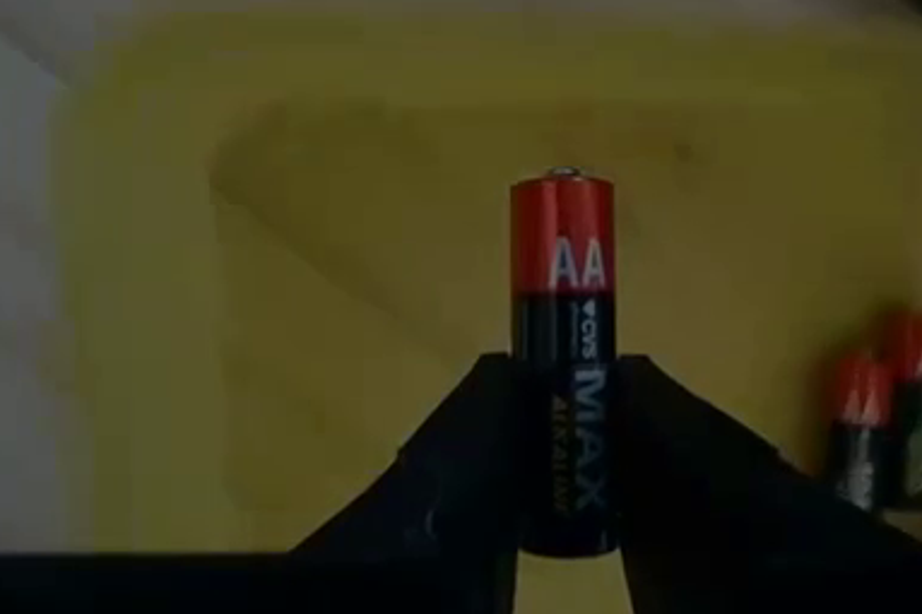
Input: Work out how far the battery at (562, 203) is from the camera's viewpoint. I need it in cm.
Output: Looks like 9.8 cm.
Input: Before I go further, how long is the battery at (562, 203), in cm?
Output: I make the battery at (562, 203) about 4.7 cm.
